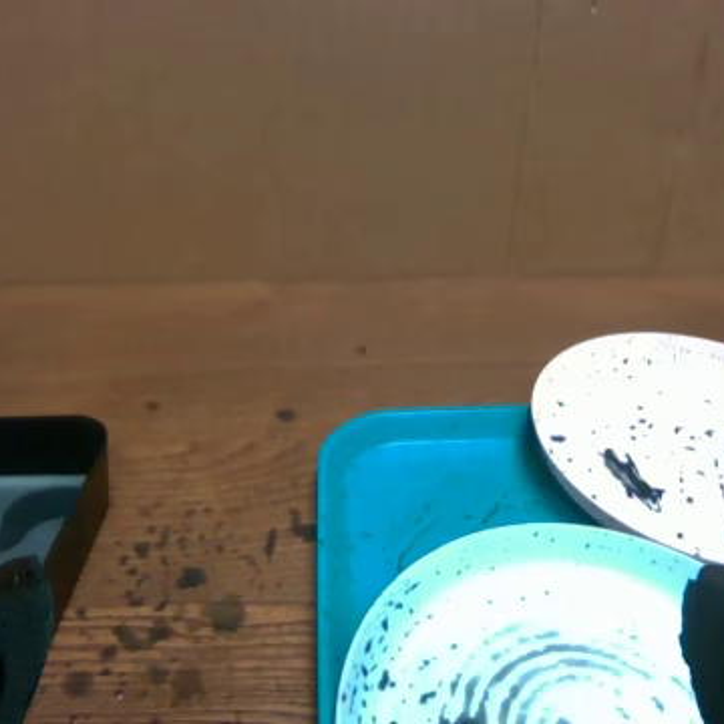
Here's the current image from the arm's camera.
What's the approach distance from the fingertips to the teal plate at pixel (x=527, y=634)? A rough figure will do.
12cm
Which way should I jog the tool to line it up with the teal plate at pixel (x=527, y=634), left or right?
Right
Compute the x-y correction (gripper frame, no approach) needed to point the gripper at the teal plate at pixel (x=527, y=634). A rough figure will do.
7cm right and 15cm down
